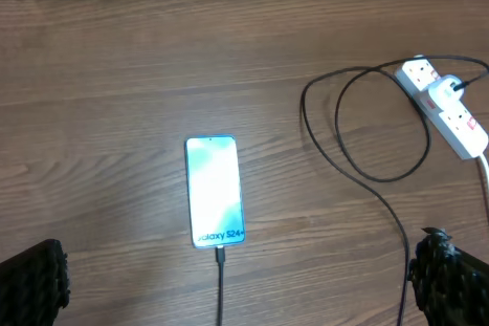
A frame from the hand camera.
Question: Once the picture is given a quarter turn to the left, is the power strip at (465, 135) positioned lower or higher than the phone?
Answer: higher

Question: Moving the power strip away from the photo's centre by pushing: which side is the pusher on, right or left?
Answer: left

